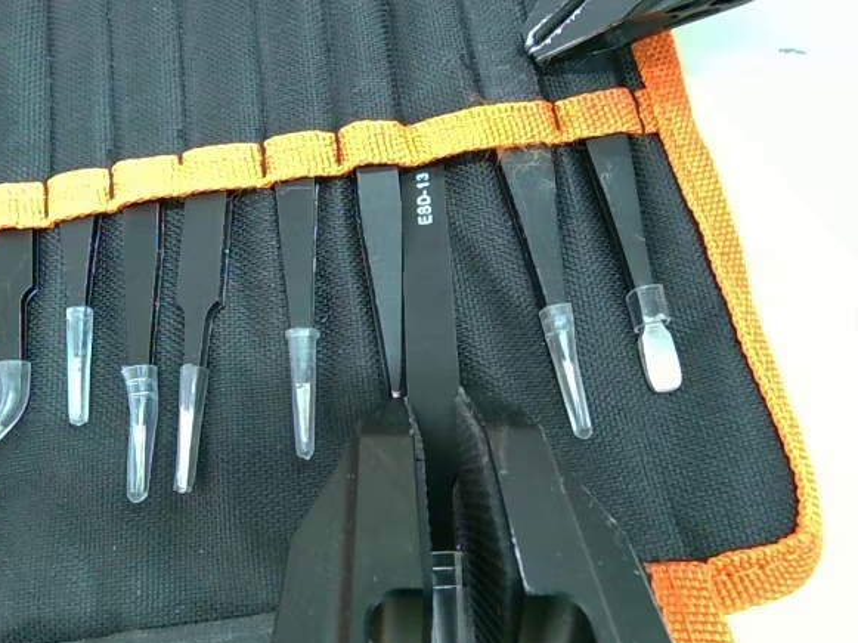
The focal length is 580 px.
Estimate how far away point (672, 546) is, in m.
0.101
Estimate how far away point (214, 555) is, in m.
0.106
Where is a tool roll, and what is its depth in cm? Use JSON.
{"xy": [58, 111], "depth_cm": 13.1}
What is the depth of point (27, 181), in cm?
12.6
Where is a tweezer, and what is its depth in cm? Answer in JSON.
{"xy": [206, 222], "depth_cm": 12.0}
